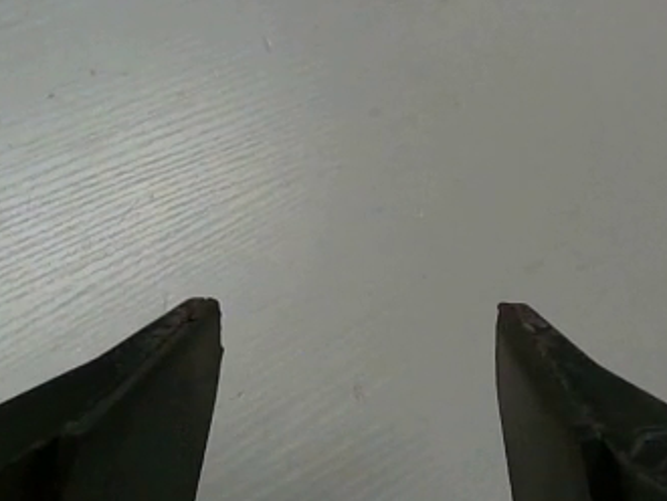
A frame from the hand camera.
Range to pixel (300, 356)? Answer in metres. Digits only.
0.323
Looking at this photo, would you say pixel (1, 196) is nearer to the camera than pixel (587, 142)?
yes
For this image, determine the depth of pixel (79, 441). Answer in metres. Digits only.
0.086
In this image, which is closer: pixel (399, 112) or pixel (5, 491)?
pixel (5, 491)
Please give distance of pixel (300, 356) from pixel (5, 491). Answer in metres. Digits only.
0.254
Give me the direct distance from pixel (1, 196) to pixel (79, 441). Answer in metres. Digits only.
0.238
